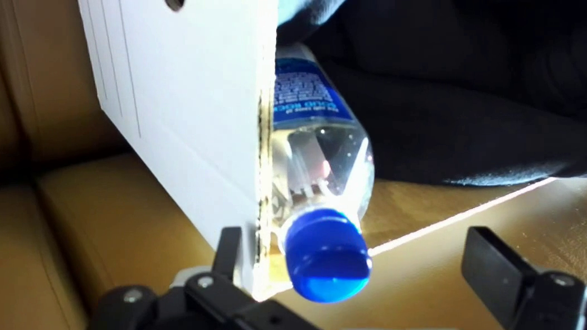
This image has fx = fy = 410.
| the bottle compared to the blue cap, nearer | the blue cap |
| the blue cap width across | 29 mm |
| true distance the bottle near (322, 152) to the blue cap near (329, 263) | 55 mm |
